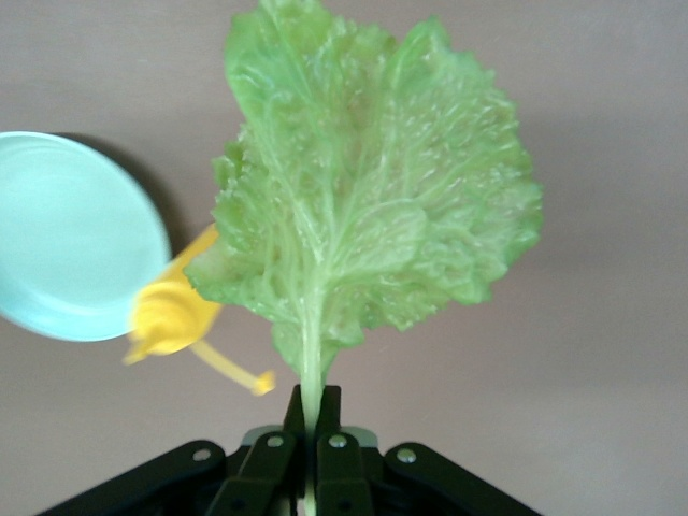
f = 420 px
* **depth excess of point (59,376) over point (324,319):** 30.7 cm.
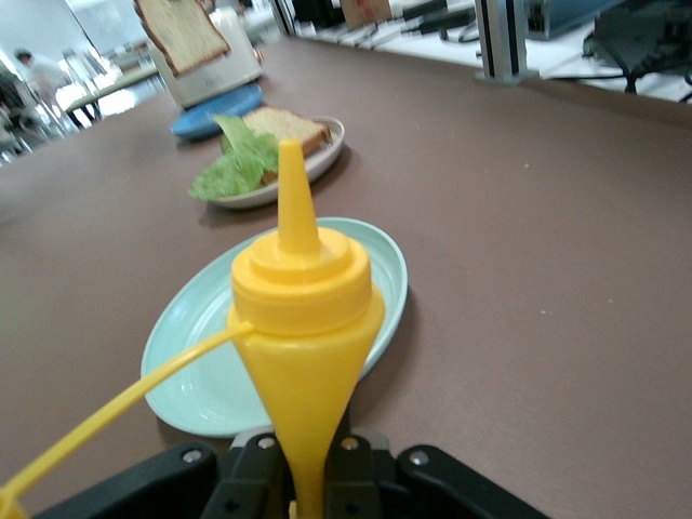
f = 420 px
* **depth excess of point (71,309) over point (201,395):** 17.2 cm.
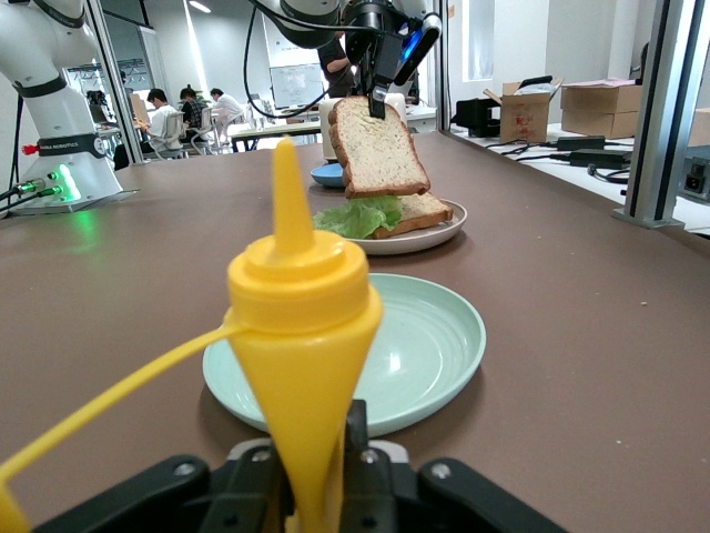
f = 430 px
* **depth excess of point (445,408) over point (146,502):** 16.7 cm.
